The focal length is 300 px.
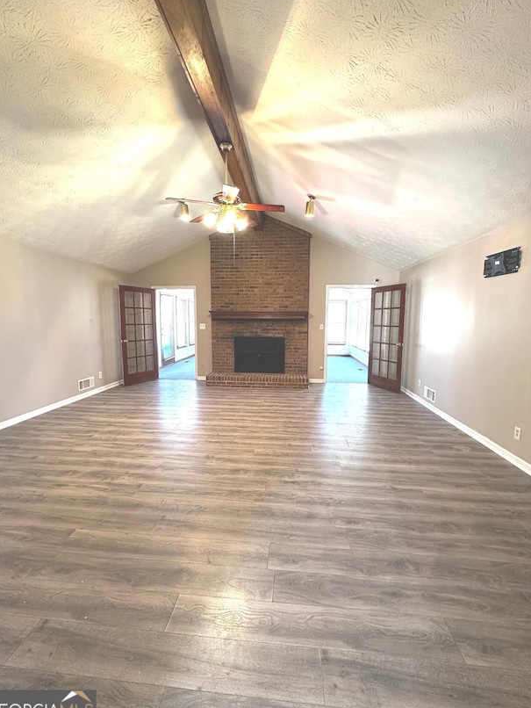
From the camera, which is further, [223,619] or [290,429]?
[290,429]

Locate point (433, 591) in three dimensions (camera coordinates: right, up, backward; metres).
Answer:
(0.83, -1.18, -1.49)

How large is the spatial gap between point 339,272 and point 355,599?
5.56 m

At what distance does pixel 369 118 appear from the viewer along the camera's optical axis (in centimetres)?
216

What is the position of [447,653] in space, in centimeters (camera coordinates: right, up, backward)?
(73, -121, -121)

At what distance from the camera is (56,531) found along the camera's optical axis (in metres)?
1.89

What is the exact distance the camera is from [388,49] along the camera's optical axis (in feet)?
5.37

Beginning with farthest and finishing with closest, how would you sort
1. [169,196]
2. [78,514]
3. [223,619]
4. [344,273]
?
[344,273], [169,196], [78,514], [223,619]

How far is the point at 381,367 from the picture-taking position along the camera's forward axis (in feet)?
19.6

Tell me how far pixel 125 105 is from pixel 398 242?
377cm

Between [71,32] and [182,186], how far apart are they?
2.32 metres

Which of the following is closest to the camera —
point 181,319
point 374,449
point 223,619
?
point 223,619

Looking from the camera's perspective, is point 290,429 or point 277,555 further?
point 290,429

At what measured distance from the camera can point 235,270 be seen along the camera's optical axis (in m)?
6.24

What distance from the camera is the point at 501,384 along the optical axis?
297cm

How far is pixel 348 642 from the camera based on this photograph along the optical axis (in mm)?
1245

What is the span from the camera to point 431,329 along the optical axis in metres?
4.52

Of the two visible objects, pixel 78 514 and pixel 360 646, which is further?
pixel 78 514

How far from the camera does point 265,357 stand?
638cm

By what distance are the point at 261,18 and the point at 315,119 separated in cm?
82

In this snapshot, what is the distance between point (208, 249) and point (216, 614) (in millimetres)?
6061

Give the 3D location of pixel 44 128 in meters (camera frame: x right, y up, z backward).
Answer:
(-1.74, 1.78, -2.33)

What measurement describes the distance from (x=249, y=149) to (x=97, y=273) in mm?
3590
